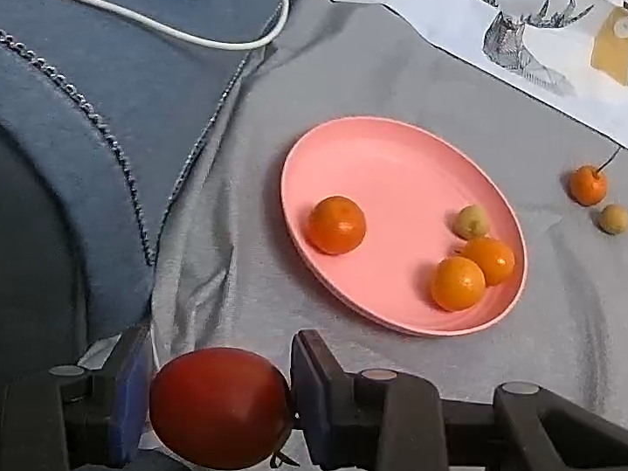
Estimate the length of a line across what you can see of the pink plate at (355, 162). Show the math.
True size ≈ 20.1 cm
Edge pixels: (297, 141), (506, 313)
Size in pixels = √((506 - 297)² + (313 - 141)²) = 271 px
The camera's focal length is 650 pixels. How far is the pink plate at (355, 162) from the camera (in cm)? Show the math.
Depth = focal length · true size / size in pixels = 650 · 20.1 / 271 = 48.2 cm
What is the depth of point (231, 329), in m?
0.39
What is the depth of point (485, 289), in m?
0.45
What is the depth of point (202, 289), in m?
0.39
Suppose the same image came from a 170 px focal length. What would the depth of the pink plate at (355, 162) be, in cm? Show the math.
Depth = focal length · true size / size in pixels = 170 · 20.1 / 271 = 12.6 cm
